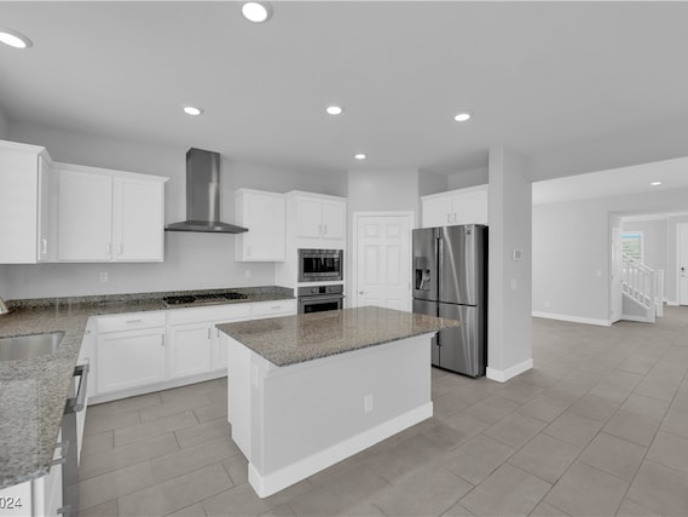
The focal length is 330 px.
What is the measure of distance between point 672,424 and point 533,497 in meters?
1.86

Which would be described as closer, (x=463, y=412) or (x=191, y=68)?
(x=191, y=68)

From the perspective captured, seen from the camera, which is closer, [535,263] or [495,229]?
[495,229]

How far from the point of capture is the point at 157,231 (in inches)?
139

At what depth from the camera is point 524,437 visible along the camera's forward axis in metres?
2.61

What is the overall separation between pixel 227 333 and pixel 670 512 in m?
2.74

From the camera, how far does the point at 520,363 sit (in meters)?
4.07

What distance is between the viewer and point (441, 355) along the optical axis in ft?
13.7

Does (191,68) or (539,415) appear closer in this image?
(191,68)

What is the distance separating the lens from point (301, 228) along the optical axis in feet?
14.4

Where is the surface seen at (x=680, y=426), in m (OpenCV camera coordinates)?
(2.78, 1.39, 2.80)

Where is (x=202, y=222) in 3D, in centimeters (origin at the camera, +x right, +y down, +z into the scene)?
(-168, -43, 393)

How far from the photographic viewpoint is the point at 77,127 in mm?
3206

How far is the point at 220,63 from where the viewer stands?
7.13 ft

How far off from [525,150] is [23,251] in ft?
16.1

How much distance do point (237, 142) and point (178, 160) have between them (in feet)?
2.85

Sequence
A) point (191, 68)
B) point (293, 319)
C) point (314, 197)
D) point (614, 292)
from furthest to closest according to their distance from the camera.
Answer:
1. point (614, 292)
2. point (314, 197)
3. point (293, 319)
4. point (191, 68)

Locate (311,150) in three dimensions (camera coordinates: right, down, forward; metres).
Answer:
(-0.39, -1.28, 3.96)

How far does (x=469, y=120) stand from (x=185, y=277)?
357cm

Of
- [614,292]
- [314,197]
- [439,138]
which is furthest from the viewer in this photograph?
[614,292]

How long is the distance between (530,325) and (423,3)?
390 centimetres

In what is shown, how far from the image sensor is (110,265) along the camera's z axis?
357 centimetres

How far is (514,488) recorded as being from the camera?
204cm
